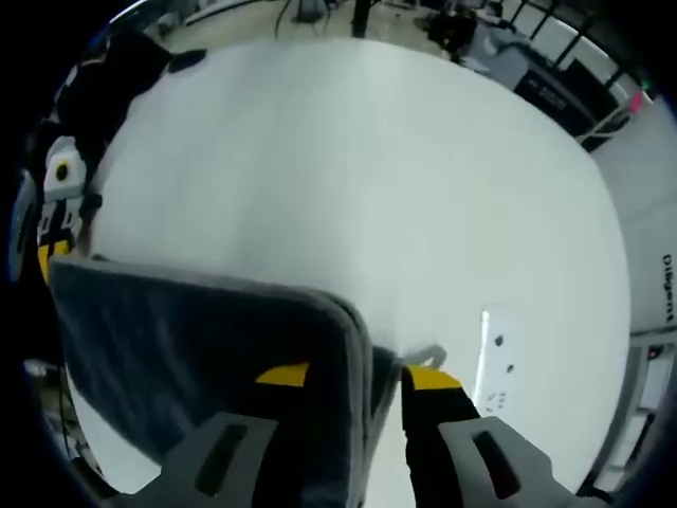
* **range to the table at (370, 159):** 18 cm
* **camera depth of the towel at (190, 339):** 10 cm
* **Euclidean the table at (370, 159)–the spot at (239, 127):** 14 cm
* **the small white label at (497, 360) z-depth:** 15 cm
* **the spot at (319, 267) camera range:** 16 cm
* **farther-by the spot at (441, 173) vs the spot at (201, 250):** 4 cm
